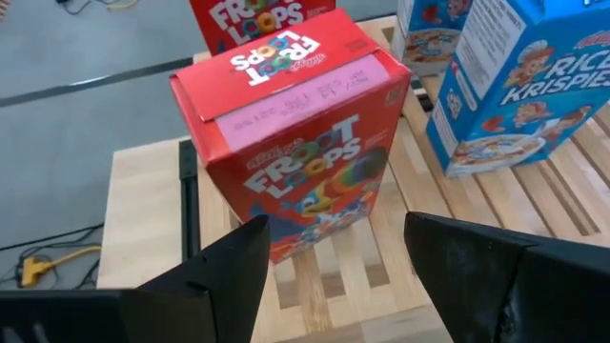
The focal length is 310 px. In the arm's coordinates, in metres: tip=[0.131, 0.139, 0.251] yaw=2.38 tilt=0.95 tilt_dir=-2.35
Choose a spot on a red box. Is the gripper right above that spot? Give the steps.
Red box: at (295, 143)
Going straight down, the gripper lands at: (320, 292)
Gap right in the picture ≈ -0.014 m
Gap up in the picture ≈ 0.018 m
Picture right, in the arm's axes = (cos(yaw), sin(yaw)) = (cos(2.38), sin(2.38)) = (-0.724, 0.690)
Picture up, in the arm's axes = (-sin(yaw), cos(yaw)) = (-0.690, -0.724)
Move = gap right * picture right + gap up * picture up = -0.014 * (-0.724, 0.690) + 0.018 * (-0.690, -0.724) = (-0.002, -0.023) m
New position = tip + move = (0.131, 0.139) + (-0.002, -0.023) = (0.129, 0.116) m
Distance to move = sqrt((-0.002)^2 + (-0.023)^2) = 0.023 m
Lined up (within 0.02 m)? 0.023 >= 0.02, so no
